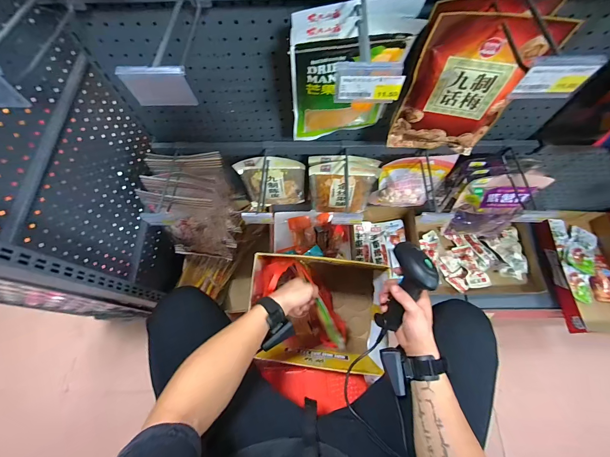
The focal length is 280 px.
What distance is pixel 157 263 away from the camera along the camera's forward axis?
810 mm

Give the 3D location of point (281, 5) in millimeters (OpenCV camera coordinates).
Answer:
(-34, -320, 402)

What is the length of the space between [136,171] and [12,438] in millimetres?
1236

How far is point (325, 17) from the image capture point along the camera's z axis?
0.375 m

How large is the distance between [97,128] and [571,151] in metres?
1.167

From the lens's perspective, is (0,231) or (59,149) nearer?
(0,231)

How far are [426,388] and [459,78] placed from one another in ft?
1.538

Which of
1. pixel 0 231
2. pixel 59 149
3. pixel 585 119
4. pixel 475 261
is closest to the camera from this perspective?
pixel 0 231

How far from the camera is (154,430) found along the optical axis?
0.318 meters

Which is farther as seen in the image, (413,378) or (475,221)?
(475,221)

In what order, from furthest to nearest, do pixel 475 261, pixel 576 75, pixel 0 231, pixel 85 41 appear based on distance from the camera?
1. pixel 475 261
2. pixel 85 41
3. pixel 0 231
4. pixel 576 75

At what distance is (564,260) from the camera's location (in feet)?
3.311

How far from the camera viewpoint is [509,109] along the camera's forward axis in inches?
23.63

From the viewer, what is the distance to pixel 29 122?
1.531 feet

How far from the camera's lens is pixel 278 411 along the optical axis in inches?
18.57

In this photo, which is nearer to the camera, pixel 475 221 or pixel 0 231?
pixel 0 231

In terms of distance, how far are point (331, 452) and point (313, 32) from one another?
60.5 cm

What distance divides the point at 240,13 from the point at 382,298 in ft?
1.659

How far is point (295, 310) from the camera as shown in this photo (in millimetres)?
562

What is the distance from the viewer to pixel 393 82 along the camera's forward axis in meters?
0.271

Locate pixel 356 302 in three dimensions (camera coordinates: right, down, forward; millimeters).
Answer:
(159, 227, 865)

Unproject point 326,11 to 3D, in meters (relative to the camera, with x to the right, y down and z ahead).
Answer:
(0.028, -0.287, 0.371)

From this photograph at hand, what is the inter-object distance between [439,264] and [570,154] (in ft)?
1.525
